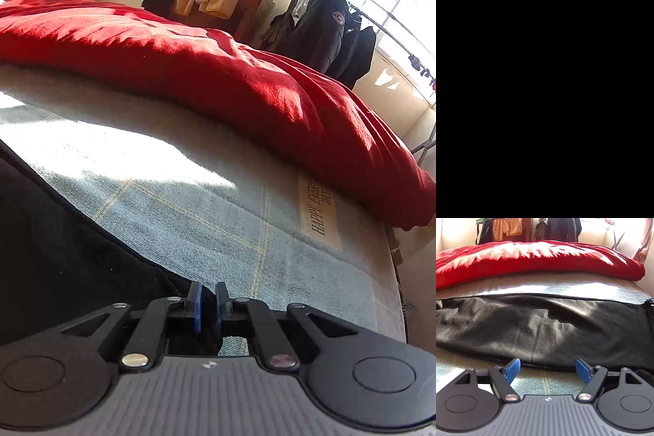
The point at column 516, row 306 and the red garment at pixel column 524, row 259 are 23.3 cm apart.
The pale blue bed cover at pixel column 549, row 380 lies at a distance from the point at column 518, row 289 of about 29.0 cm.
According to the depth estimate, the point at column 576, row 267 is 49.7 cm from the camera.
